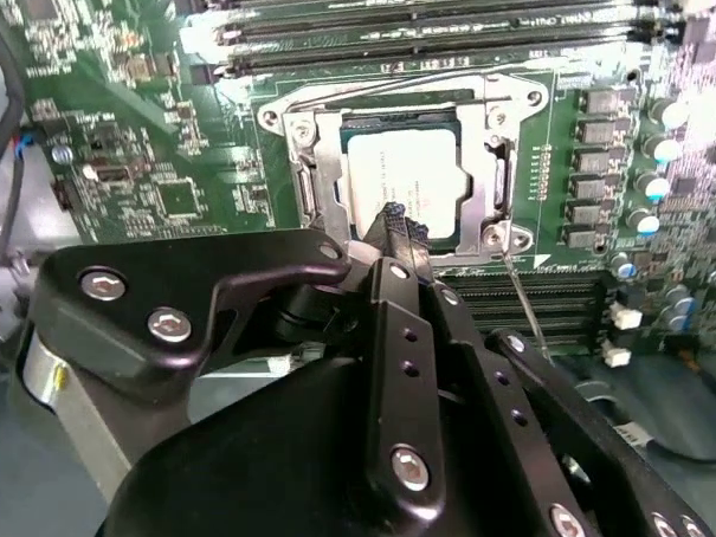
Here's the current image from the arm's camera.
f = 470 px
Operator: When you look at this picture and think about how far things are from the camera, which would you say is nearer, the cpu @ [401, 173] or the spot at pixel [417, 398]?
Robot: the spot at pixel [417, 398]
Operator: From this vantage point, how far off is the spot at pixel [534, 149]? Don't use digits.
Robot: seventeen centimetres
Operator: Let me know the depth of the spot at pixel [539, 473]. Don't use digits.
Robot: seven centimetres
